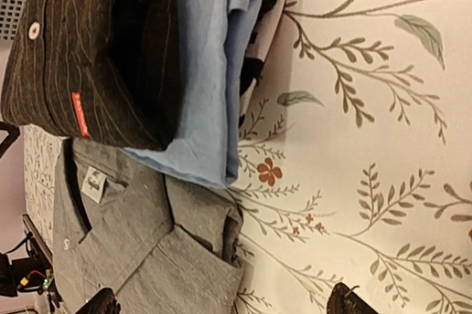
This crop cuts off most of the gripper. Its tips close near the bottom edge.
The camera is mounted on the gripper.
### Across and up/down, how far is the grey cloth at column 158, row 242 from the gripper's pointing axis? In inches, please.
Left 1.5 in / down 1.9 in.

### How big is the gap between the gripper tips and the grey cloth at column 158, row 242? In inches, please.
4.0 in.

